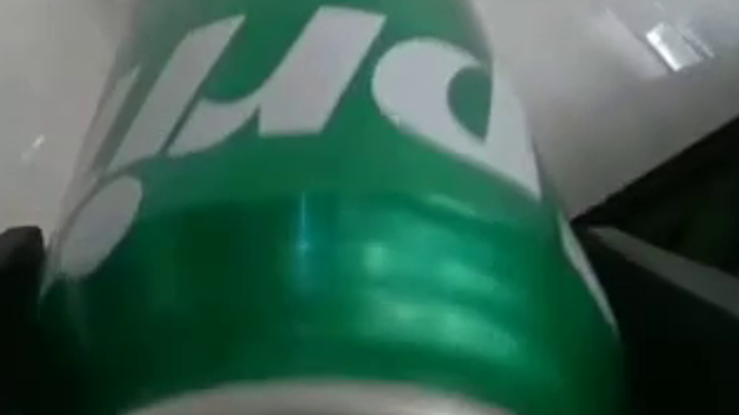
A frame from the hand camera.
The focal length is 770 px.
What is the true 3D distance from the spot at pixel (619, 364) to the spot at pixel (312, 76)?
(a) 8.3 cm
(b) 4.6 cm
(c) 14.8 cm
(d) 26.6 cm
(b) 4.6 cm

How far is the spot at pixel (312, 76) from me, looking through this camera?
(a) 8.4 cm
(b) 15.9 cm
(a) 8.4 cm

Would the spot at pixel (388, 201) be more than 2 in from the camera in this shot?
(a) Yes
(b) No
(a) Yes

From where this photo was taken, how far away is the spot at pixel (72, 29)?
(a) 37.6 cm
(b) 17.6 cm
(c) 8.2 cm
(b) 17.6 cm

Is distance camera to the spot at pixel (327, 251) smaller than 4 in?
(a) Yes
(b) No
(a) Yes

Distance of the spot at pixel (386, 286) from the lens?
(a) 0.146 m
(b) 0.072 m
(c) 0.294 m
(b) 0.072 m

